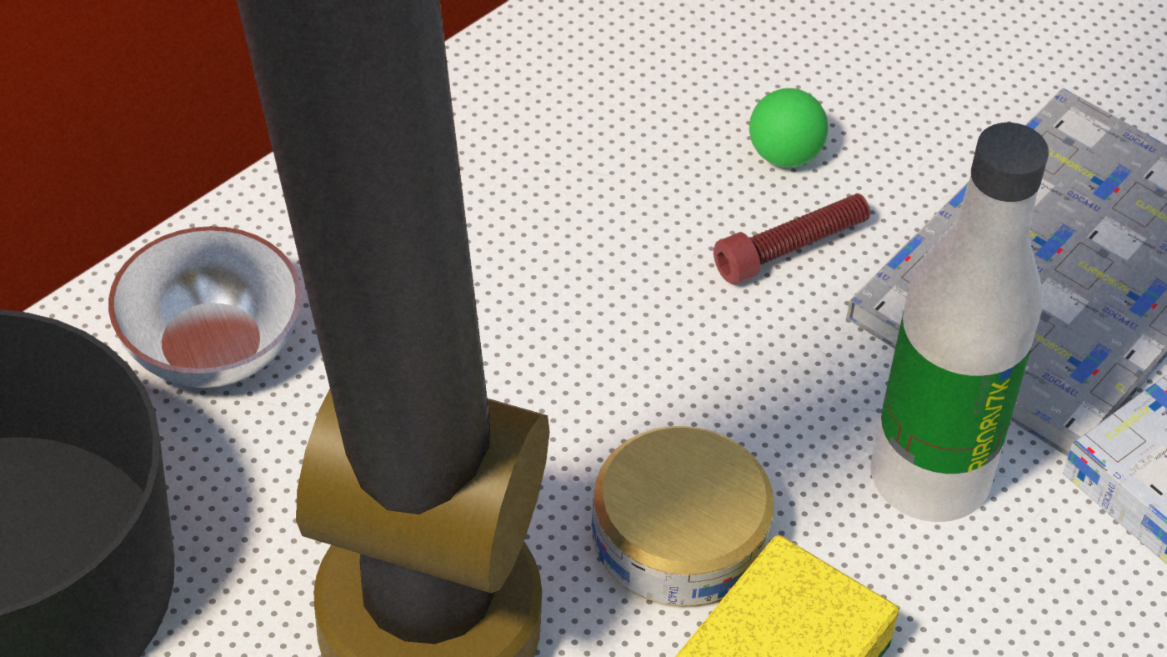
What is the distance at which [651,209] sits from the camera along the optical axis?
1285mm

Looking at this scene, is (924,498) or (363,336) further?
(924,498)

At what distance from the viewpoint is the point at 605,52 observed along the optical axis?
1.360m

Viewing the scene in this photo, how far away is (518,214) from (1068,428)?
31.0 centimetres

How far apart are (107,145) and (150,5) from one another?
0.106 meters

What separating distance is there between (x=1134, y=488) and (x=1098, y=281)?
0.461 feet

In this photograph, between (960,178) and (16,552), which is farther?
(960,178)

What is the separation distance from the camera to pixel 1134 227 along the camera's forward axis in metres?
1.268

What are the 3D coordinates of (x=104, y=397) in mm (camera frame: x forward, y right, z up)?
(1121, -224, -32)

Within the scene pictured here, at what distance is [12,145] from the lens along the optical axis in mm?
1512

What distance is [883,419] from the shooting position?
3.756 feet

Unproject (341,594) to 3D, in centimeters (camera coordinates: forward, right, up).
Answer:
(108.3, -10.9, -12.0)

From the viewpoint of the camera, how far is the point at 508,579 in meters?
1.091

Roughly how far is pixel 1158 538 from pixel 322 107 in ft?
1.870

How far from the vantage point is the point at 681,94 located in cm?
134.1

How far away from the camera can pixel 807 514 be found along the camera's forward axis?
1163 mm

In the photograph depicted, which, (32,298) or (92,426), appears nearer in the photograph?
(92,426)
